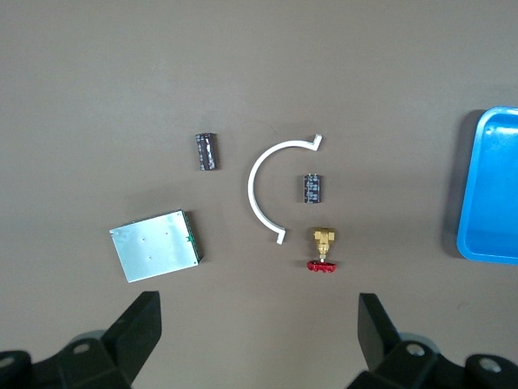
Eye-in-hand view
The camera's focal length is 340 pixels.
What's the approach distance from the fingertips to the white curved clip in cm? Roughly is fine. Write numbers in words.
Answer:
forty-one centimetres
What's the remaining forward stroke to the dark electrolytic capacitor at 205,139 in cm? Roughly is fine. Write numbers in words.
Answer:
forty-one centimetres
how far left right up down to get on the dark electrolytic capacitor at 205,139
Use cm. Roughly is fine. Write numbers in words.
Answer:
left: twelve centimetres / up: ten centimetres
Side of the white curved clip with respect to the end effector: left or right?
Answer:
right
